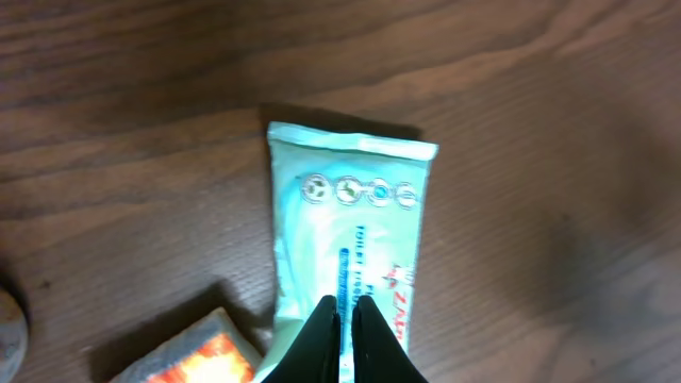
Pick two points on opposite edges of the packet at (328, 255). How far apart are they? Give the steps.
Actual span ~ 6.9 cm
Edge pixels: (274, 252), (417, 260)
Apparent span = sqrt((417 - 274)**2 + (260 - 252)**2) = 143 px
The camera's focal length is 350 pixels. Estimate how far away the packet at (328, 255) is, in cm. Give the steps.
Distance = focal length * actual span / apparent span = 350 * 6.9 / 143 = 16.9 cm
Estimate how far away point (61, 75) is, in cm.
14.8
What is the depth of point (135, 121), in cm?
15.7
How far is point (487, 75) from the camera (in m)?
0.202
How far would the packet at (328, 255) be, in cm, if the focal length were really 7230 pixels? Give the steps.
Distance = focal length * actual span / apparent span = 7230 * 6.9 / 143 = 348.9 cm
